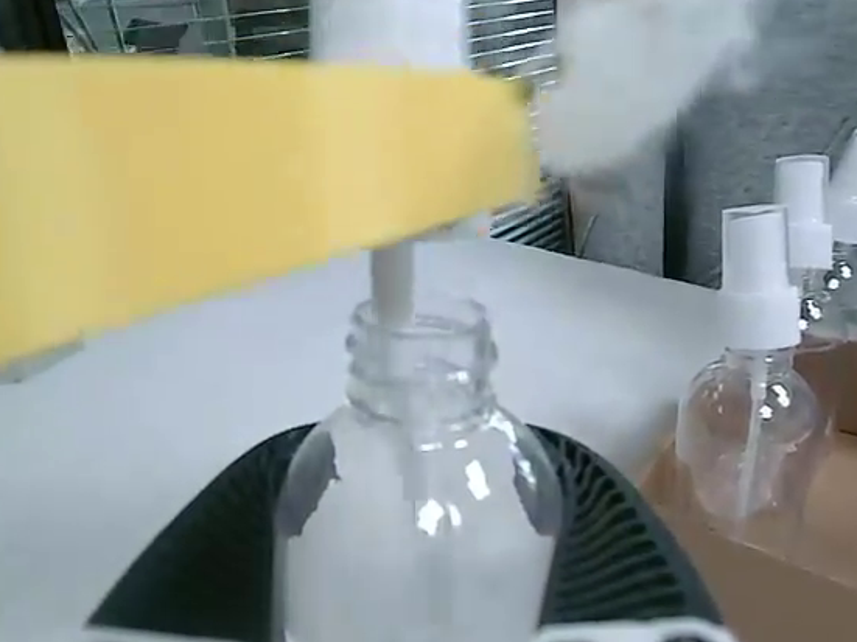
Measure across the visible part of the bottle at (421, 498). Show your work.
Real span ≈ 4.1 cm
Opposite edges: (280, 498), (560, 498)
Span in pixels = 560 - 280 = 280 px
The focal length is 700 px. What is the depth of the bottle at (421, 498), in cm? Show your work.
Distance from the camera = focal length · real span / span in pixels = 700 · 4.1 / 280 = 10.2 cm
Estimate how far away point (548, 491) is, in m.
0.105
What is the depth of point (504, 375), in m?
0.407
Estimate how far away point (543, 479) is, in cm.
10.5
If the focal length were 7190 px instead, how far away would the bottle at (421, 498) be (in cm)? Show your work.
Distance from the camera = focal length · real span / span in pixels = 7190 · 4.1 / 280 = 105.3 cm
